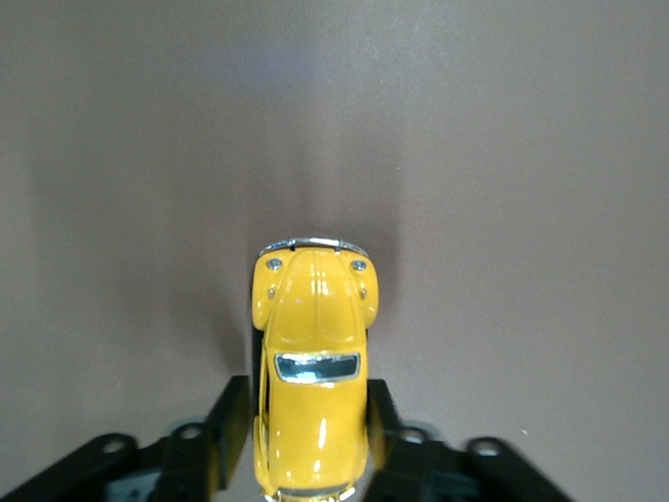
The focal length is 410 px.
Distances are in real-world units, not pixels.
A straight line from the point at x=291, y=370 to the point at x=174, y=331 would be 5 cm long.
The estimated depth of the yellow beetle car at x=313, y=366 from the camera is 14 cm.
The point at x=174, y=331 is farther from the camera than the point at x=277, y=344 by 2 cm.
